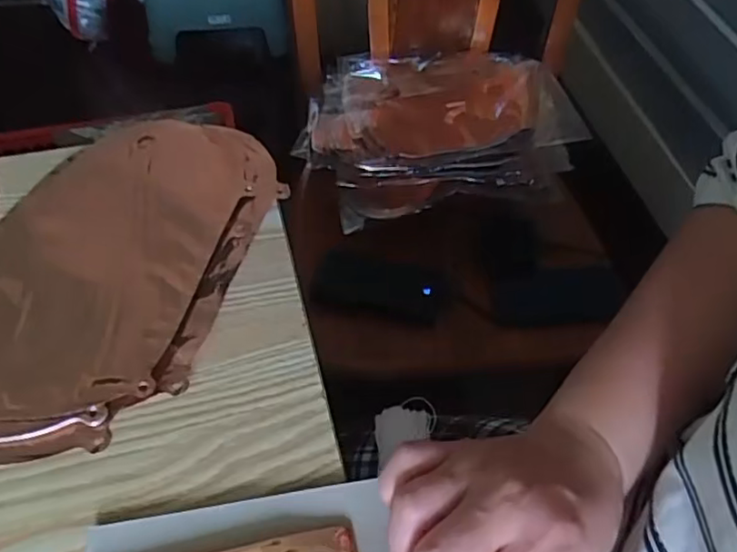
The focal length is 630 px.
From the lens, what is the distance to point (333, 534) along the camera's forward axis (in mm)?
296

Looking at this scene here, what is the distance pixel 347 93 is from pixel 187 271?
563 millimetres

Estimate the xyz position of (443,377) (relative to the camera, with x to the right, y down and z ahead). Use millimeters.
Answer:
(90, 121, 755)

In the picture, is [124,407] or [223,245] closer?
[124,407]

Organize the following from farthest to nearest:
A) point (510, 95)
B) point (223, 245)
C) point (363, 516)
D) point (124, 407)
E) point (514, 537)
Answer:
point (510, 95) → point (223, 245) → point (124, 407) → point (363, 516) → point (514, 537)

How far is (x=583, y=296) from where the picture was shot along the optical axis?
81.1 centimetres

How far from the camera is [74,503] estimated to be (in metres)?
0.31

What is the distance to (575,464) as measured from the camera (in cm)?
28.6

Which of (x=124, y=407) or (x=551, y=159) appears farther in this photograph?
(x=551, y=159)

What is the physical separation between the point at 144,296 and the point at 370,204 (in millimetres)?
449

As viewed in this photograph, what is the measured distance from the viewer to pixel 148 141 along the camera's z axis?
45.3 centimetres

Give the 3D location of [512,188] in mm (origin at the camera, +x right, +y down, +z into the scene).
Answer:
(183, -111, 795)

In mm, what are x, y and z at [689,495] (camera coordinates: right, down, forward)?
(140, 96, 270)

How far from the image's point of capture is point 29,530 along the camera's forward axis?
0.30m

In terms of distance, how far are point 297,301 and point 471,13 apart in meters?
0.79

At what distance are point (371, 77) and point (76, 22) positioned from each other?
1.41m

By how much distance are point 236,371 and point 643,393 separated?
21.4 cm

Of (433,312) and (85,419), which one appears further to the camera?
(433,312)

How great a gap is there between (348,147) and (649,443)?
0.58 m

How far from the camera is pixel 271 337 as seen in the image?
1.202 ft

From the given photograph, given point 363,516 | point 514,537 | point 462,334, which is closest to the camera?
point 514,537

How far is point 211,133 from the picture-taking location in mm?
460

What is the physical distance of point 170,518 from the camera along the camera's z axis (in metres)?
0.30
